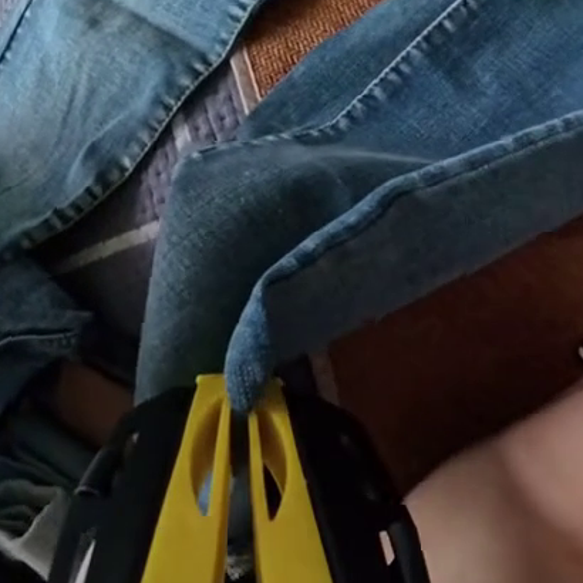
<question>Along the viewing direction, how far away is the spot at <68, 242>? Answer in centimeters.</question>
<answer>40.1 centimeters</answer>
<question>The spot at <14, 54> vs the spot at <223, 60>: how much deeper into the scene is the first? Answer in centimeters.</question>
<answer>7.4 centimeters</answer>
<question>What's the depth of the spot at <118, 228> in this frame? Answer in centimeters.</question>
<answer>37.9 centimeters</answer>
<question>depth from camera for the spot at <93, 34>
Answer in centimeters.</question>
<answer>36.4 centimeters</answer>
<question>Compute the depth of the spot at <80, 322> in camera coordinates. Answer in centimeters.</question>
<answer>32.2 centimeters</answer>
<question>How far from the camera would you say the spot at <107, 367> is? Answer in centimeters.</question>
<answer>37.3 centimeters</answer>
